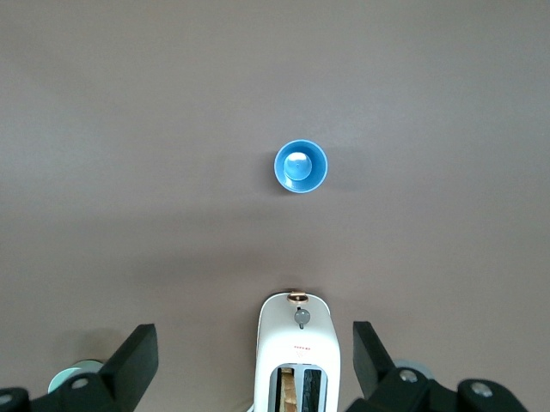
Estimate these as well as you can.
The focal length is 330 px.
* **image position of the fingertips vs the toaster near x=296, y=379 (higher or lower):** Higher
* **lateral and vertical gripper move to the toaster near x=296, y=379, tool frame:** Right: 4.4 cm, then down: 24.6 cm
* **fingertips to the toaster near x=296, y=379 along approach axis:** 32.1 cm
